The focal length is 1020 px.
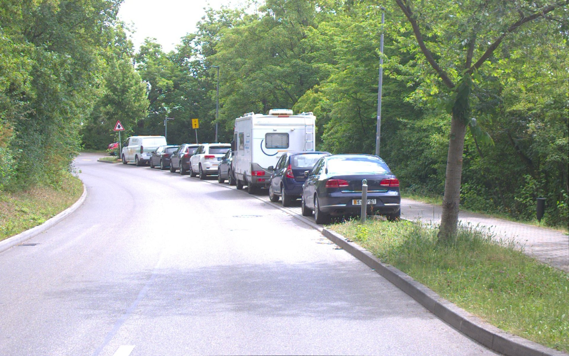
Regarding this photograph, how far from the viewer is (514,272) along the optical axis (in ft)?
38.8

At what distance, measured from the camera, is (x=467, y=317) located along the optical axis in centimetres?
887

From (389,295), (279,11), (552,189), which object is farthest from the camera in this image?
(279,11)

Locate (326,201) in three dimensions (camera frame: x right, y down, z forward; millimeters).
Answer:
(930, 574, 21532)

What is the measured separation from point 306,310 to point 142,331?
1.91m

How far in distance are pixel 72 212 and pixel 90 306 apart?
14968 millimetres

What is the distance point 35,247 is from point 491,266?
813 cm

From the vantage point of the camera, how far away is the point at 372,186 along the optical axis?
19011 millimetres

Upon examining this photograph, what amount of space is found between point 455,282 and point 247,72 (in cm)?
5044

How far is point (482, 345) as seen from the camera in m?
8.21

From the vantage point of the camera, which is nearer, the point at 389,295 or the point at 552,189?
the point at 389,295

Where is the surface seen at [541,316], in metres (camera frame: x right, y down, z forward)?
(2.14, 1.16, 8.37)

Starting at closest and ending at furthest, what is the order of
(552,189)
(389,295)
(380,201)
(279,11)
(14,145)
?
(389,295)
(380,201)
(14,145)
(552,189)
(279,11)

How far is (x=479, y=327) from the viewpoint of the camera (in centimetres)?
844

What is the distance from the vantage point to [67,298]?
36.4ft

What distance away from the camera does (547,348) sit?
24.4 feet

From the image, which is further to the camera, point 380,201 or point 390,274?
point 380,201

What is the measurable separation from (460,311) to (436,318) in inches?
18.9

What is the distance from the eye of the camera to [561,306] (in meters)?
8.45

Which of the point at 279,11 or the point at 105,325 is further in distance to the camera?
the point at 279,11

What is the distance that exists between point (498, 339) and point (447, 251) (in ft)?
16.4

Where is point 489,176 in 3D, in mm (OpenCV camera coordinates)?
(5685, 52, 27969)

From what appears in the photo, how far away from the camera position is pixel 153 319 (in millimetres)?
9672
